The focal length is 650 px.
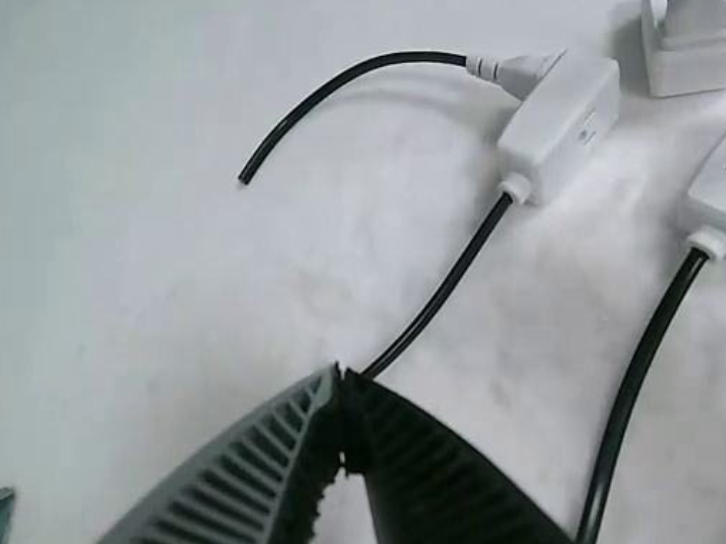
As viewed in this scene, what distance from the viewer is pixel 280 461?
0.10 m

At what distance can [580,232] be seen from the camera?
0.20 meters

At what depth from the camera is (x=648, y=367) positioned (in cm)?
17.7

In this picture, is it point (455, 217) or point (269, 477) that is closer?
point (269, 477)

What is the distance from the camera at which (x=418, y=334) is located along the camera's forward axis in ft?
0.64

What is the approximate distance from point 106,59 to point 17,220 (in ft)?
0.30

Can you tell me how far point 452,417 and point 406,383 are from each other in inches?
0.68

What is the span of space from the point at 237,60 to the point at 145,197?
0.07m

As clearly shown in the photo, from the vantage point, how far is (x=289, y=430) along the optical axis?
10.8 centimetres

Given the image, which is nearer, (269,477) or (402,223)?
(269,477)

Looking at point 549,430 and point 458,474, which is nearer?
point 458,474

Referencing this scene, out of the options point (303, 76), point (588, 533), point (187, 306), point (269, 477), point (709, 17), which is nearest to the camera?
point (269, 477)

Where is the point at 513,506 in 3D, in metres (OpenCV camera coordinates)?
(0.021, 0.033, 0.092)

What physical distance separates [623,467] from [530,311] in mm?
49

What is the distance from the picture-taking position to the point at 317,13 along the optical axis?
0.938 feet

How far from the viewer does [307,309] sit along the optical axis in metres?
0.22

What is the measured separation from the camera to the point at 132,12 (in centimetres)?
32.5

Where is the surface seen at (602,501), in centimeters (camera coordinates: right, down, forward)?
(6.0, 5.8, 16.6)

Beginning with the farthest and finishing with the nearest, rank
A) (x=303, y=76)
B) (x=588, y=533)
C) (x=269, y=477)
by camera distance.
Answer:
(x=303, y=76) > (x=588, y=533) > (x=269, y=477)

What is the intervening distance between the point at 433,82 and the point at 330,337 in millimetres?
108

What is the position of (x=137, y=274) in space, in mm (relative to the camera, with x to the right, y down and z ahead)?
(-85, 1, 247)

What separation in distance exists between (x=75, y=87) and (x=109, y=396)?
0.535 feet

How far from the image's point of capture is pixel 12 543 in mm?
212
